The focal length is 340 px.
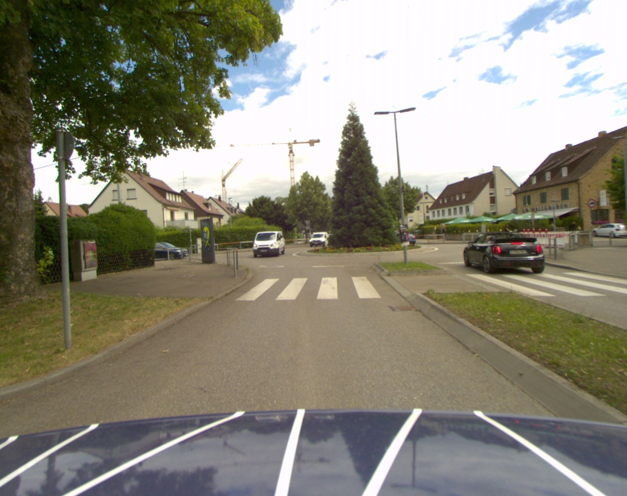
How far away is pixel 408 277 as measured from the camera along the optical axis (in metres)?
11.9

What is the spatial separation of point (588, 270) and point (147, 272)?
679 inches

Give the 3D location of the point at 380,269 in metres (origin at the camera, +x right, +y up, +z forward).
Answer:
(2.53, -0.83, 13.44)

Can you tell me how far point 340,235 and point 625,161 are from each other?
58.4ft

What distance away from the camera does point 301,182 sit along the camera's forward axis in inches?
2142

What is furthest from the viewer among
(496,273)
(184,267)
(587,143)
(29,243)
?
(587,143)

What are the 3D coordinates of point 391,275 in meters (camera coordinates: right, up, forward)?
(2.65, -0.94, 12.07)

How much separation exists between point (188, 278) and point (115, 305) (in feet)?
17.9

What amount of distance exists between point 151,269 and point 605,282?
17.9m

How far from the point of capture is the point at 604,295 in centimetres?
831

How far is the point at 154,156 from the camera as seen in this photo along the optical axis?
9.23m

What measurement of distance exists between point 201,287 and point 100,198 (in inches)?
1590

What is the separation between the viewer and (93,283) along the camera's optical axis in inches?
471

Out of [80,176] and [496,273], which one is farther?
[496,273]

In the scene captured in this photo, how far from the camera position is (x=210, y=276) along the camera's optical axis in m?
13.5

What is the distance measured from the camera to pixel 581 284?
9.81 meters

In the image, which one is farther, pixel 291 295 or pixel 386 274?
pixel 386 274

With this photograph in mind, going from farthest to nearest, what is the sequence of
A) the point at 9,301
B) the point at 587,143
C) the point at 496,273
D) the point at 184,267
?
the point at 587,143 > the point at 184,267 > the point at 496,273 > the point at 9,301

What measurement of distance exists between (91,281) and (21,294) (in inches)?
249

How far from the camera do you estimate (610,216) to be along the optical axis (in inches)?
1556

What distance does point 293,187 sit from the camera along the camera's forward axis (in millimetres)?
54469

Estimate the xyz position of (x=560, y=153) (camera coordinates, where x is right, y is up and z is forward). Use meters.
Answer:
(35.47, 13.64, 50.79)

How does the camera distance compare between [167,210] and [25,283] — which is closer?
[25,283]
